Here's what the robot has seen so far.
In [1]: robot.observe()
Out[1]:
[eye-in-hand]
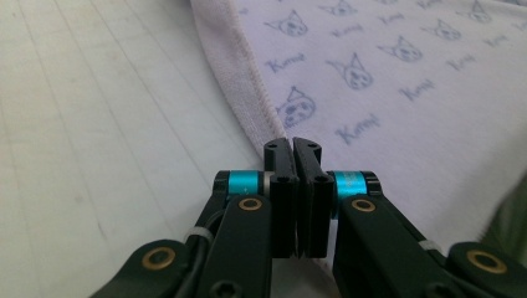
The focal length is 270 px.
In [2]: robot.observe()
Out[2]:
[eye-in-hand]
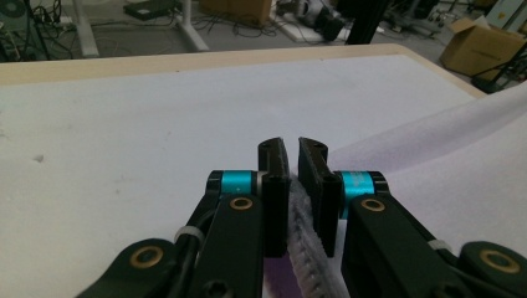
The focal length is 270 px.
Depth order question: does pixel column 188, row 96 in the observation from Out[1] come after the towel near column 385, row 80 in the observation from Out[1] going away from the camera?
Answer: No
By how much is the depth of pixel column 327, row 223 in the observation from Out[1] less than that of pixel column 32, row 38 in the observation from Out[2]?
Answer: 111.4 cm
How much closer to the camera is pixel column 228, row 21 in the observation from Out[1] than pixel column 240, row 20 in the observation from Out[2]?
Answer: 199.9 cm
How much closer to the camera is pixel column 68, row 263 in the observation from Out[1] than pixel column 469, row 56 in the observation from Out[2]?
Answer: 219.6 cm
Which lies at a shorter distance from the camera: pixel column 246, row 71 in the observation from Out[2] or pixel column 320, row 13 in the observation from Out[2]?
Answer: Pixel column 246, row 71 in the observation from Out[2]
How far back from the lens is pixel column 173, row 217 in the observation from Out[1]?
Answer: 10.1 cm
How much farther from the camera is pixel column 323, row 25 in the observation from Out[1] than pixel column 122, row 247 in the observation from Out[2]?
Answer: 4.1 cm
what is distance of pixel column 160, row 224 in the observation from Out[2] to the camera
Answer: 16.0 cm
